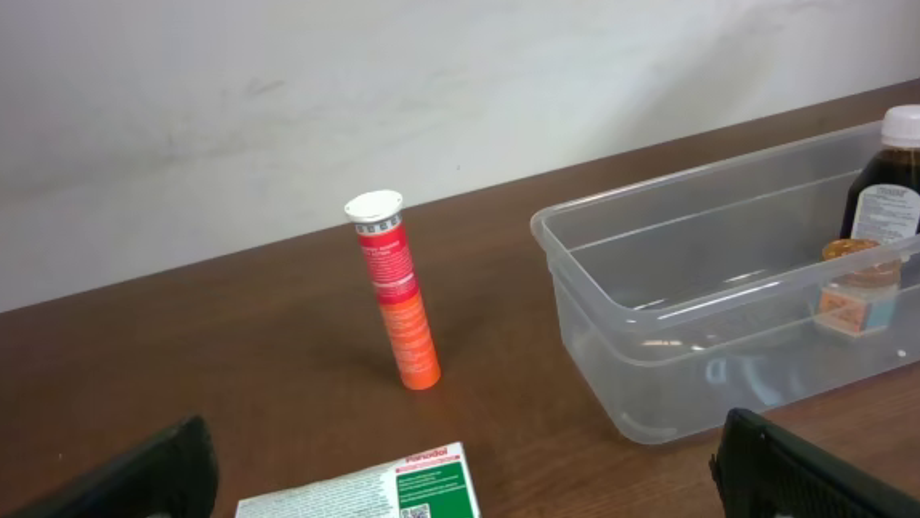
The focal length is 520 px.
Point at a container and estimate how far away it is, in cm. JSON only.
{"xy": [688, 270], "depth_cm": 38.4}
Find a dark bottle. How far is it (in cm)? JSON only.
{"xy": [895, 196], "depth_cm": 34.8}
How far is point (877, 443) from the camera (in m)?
0.267
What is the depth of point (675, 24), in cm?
62.1
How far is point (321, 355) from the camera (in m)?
0.413
